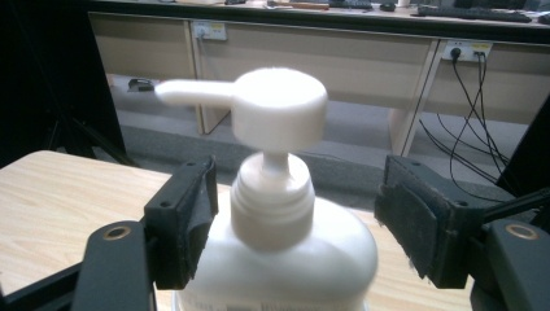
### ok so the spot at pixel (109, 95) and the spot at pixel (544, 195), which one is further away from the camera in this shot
The spot at pixel (109, 95) is the more distant one.

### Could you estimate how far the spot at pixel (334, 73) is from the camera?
It's about 1.40 metres away.

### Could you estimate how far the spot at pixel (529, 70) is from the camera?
Looks like 1.18 metres.

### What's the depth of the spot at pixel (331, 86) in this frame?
Roughly 1.44 metres from the viewpoint.

